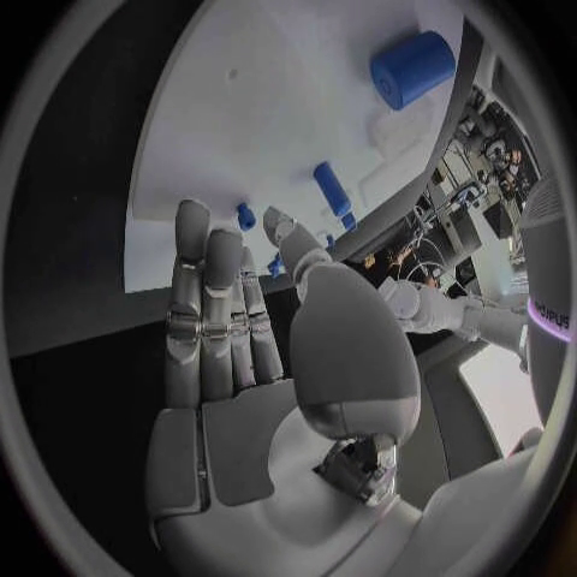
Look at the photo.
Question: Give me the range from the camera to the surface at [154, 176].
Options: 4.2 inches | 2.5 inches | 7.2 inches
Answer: 2.5 inches

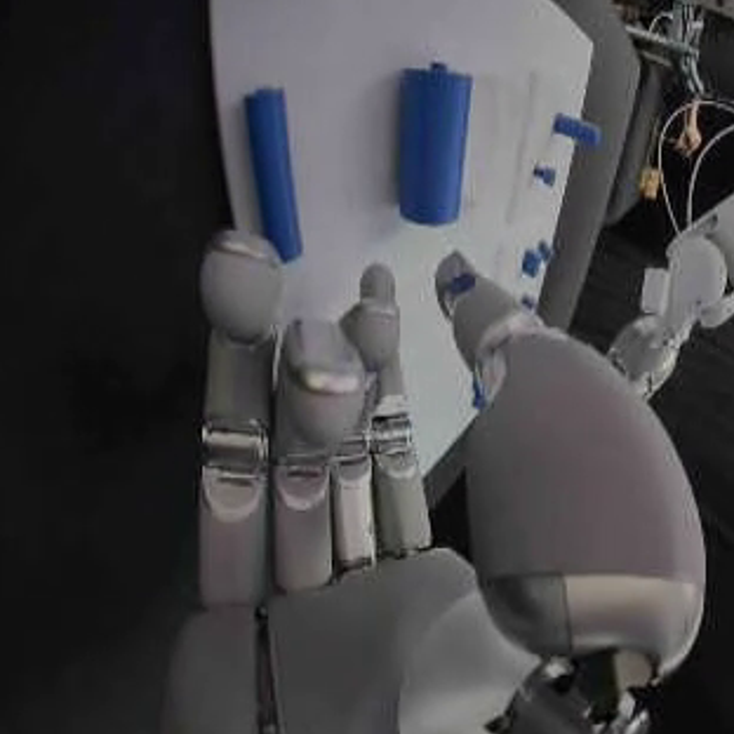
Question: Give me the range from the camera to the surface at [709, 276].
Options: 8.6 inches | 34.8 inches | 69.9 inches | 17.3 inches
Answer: 8.6 inches

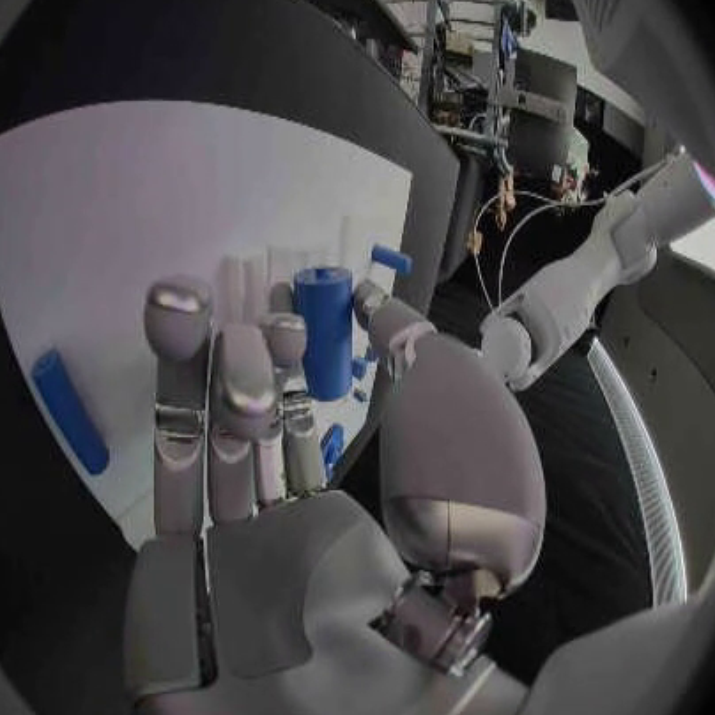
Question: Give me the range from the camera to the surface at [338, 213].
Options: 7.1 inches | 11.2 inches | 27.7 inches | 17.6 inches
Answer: 7.1 inches

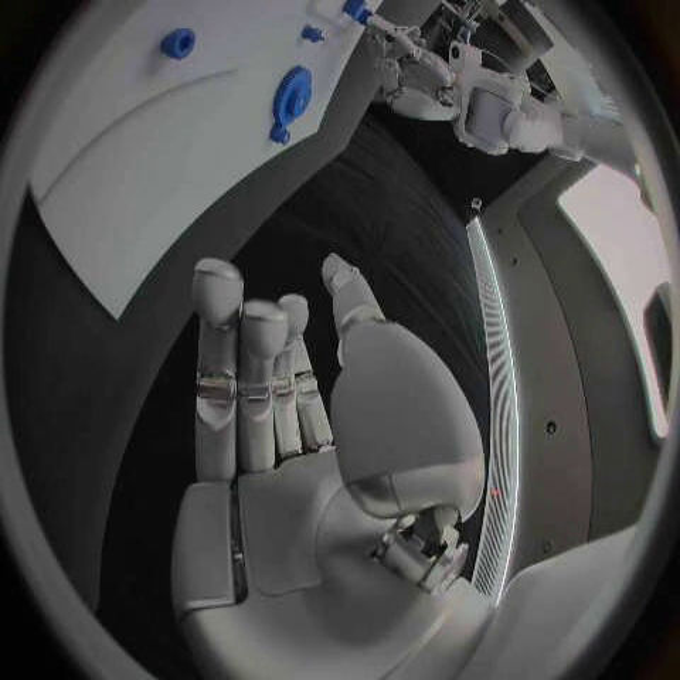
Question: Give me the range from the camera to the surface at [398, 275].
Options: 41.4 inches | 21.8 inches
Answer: 41.4 inches

